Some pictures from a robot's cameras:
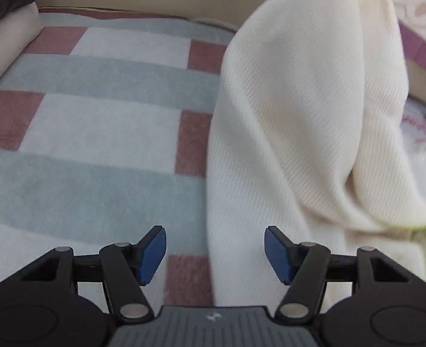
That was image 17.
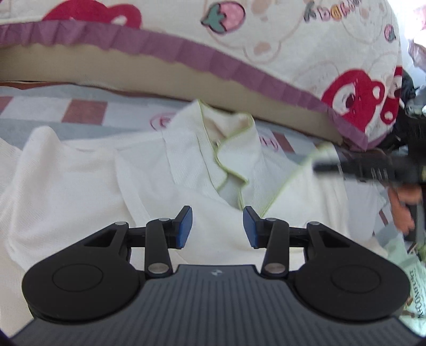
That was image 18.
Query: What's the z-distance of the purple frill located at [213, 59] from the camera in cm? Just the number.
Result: 32.9
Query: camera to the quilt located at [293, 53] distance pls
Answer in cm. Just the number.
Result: 34.8
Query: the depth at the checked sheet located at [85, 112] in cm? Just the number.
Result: 25.7
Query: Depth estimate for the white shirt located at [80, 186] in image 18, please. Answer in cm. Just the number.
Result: 17.4
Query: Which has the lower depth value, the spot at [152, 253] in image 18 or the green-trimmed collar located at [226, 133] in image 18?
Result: spot at [152, 253] in image 18
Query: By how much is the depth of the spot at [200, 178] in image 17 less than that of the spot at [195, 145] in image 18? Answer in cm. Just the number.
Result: 7.0
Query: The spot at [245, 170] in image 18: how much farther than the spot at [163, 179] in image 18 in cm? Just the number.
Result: 7.3
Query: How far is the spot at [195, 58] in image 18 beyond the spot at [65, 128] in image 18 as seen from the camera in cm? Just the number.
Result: 10.1
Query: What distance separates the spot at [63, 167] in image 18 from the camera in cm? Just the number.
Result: 17.6
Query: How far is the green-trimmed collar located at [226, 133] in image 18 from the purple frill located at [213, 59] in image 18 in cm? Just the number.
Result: 14.5
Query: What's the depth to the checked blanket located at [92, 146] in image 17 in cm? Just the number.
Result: 20.5
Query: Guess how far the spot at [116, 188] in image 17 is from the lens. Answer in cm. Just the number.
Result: 19.2
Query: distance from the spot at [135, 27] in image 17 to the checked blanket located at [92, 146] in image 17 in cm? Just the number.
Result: 19.4
